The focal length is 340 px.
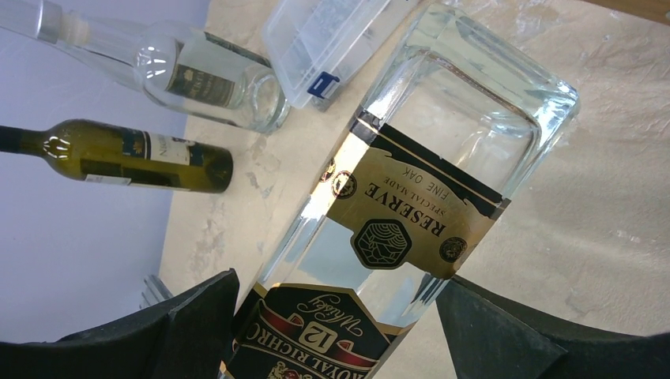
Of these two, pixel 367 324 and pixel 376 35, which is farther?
pixel 376 35

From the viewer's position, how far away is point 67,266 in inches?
24.31

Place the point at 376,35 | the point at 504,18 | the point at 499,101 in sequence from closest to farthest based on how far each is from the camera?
the point at 499,101 → the point at 504,18 → the point at 376,35

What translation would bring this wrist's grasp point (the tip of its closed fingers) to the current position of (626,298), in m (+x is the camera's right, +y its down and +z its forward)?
(0.161, 0.022, 0.042)

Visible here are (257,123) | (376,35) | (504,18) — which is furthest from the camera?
(257,123)

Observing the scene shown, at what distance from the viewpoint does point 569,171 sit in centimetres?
21.4

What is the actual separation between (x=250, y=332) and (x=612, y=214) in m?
0.208

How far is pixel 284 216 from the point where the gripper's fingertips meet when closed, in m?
0.280

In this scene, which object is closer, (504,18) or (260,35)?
(504,18)

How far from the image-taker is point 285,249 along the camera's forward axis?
0.361 feet

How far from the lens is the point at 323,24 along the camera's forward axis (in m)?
0.338

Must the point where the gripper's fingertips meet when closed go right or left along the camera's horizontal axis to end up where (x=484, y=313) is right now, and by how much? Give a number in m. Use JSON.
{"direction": "right", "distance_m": 0.043}

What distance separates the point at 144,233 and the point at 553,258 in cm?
71.6

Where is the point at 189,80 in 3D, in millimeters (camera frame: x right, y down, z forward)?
(-157, -117, 352)

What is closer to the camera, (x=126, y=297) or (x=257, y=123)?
(x=257, y=123)

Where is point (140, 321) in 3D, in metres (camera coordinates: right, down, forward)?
(-0.049, 0.032, 0.084)

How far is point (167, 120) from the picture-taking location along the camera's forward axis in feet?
2.202

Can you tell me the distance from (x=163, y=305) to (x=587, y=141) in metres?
0.240

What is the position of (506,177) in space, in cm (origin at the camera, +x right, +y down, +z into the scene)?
(5.0, -0.5, 10.3)

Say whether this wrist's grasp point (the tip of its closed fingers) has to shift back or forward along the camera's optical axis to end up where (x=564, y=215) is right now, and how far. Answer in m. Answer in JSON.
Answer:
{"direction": "forward", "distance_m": 0.067}

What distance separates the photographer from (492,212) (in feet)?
0.347

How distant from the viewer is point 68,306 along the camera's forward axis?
24.95 inches

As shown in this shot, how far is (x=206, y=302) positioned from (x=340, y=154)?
0.064 meters

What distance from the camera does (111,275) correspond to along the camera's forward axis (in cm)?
67.0

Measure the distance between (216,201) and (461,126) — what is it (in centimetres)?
50.6

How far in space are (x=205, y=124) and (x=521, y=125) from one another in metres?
0.598

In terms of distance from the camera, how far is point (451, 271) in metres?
0.112
